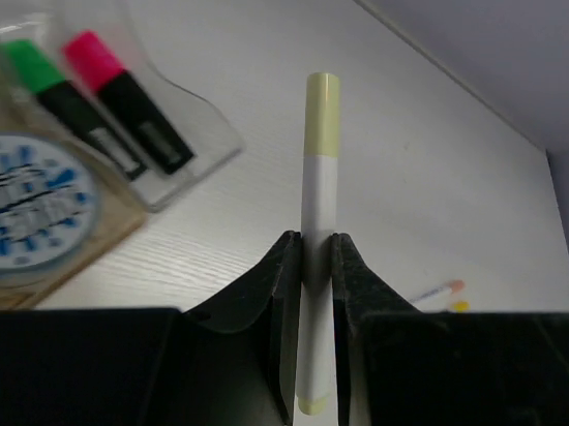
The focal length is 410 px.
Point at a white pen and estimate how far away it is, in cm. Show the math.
Position in the image: (315, 337)
Endpoints: (313, 414), (323, 74)
Size in pixels = sqrt((323 - 313)^2 + (414 - 74)^2) = 340 px
Physical size ≈ 12.1 cm
Distance = focal length * physical size / size in pixels = 410 * 12.1 / 340 = 14.6 cm
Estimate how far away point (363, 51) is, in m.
0.526
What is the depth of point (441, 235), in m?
0.498
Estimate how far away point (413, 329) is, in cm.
3.3
